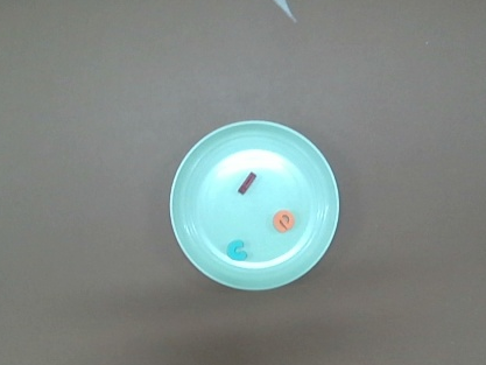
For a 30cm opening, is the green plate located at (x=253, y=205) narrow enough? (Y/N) Y
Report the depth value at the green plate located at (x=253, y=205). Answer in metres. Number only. 0.545
